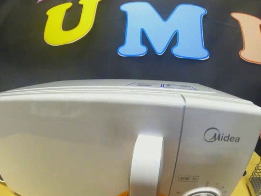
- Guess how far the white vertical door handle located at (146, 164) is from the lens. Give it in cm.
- 9.3 centimetres
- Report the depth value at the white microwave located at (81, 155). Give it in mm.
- 127 millimetres
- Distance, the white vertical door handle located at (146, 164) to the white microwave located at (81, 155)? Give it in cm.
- 6.5 centimetres
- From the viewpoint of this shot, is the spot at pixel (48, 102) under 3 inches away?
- no
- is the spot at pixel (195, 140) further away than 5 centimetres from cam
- yes
